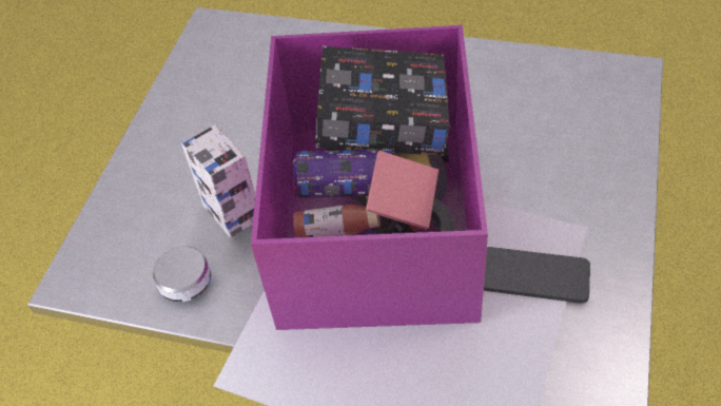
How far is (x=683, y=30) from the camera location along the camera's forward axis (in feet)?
8.39

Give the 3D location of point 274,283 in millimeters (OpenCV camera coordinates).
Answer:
(-117, 109, 1143)

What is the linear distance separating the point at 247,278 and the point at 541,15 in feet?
5.55

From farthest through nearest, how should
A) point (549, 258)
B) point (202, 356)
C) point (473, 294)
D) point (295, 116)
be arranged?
point (202, 356) → point (295, 116) → point (549, 258) → point (473, 294)

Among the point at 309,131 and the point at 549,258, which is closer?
the point at 549,258

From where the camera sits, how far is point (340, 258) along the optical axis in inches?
43.18

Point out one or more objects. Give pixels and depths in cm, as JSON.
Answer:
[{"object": "bottle", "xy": [333, 221], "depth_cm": 117.0}, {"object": "jar", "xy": [334, 173], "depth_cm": 116.5}, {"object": "can", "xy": [181, 273], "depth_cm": 127.6}, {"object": "tile", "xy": [402, 190], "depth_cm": 115.0}]

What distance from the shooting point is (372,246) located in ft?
3.52

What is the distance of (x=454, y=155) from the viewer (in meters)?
1.42

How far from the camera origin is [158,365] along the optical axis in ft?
6.50

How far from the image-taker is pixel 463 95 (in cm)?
126.1

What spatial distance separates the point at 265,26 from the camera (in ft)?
5.48

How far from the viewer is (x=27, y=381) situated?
1.98m

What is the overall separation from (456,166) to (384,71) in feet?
0.81

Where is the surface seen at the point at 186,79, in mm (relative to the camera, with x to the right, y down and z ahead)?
(-332, -235, 1592)

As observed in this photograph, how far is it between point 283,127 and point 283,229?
171 millimetres

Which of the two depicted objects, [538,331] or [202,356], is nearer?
[538,331]

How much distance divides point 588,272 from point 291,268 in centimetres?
45.4
